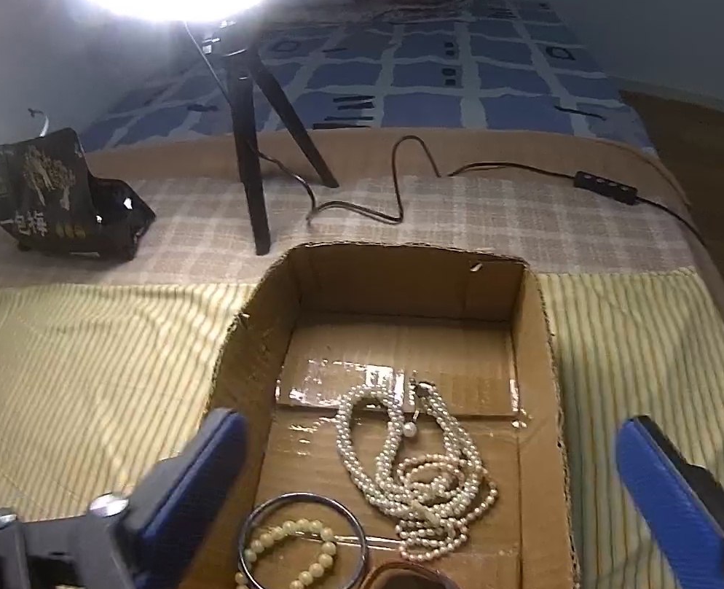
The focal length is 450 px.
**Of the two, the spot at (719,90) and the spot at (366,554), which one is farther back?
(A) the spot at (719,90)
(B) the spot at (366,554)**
(A) the spot at (719,90)

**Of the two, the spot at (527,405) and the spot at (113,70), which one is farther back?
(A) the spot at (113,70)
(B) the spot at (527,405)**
(A) the spot at (113,70)

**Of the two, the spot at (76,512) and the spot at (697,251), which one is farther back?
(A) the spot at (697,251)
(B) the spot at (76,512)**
(A) the spot at (697,251)

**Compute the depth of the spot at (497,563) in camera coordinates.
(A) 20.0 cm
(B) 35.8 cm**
(A) 20.0 cm

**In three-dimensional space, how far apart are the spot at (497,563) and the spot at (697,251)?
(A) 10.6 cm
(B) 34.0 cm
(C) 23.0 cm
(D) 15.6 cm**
(B) 34.0 cm

